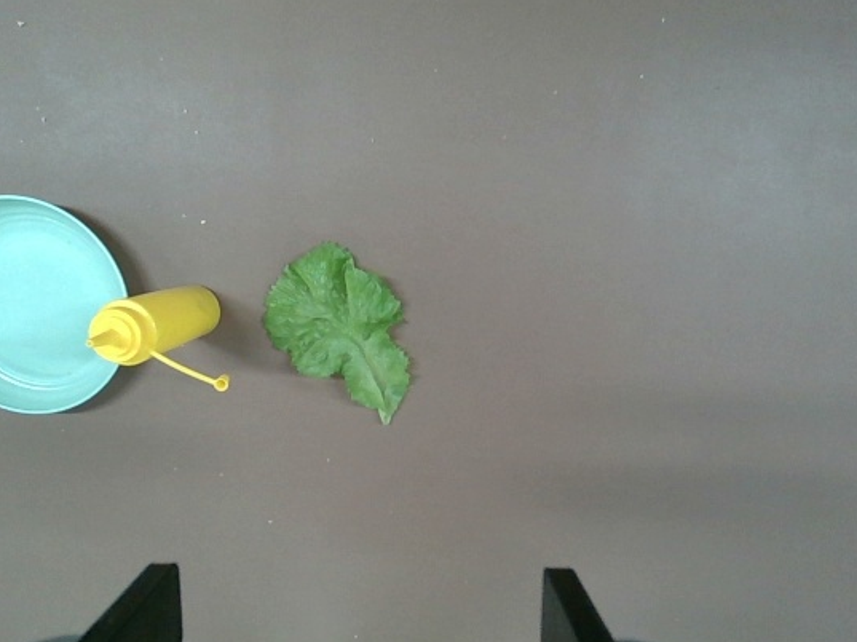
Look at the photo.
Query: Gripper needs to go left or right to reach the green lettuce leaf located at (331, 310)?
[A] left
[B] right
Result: [A] left
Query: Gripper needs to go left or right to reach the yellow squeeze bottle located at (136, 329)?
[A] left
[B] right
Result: [A] left
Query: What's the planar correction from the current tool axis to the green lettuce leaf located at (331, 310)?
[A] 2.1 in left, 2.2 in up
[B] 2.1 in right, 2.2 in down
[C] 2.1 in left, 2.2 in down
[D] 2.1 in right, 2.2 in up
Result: [A] 2.1 in left, 2.2 in up
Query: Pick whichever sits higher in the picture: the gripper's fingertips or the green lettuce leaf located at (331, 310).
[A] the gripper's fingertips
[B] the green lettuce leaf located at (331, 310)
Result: [B] the green lettuce leaf located at (331, 310)
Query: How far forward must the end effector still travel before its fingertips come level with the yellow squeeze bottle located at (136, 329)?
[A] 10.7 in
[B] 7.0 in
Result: [A] 10.7 in
